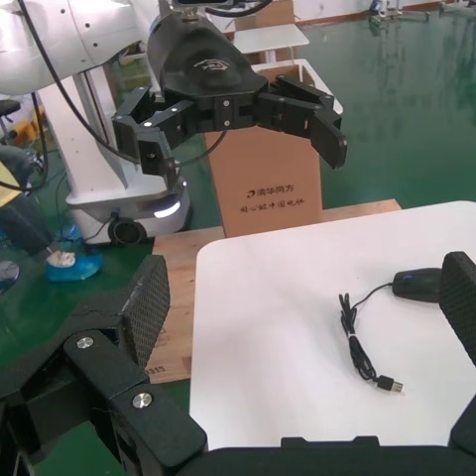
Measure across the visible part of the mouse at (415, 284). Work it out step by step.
True size ≈ 5.0 cm
Endpoints: (414, 300), (417, 268)
Apparent size = √((417 − 414)² + (300 − 268)²) = 32 px
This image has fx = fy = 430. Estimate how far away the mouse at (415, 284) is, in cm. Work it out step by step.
Distance from the camera = focal length × true size / apparent size = 430 × 5.0 / 32 = 67.2 cm
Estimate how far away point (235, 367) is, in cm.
60.6
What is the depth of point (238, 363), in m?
0.610
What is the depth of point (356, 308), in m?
0.661
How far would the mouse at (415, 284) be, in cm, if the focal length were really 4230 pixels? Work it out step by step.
Distance from the camera = focal length × true size / apparent size = 4230 × 5.0 / 32 = 660.9 cm
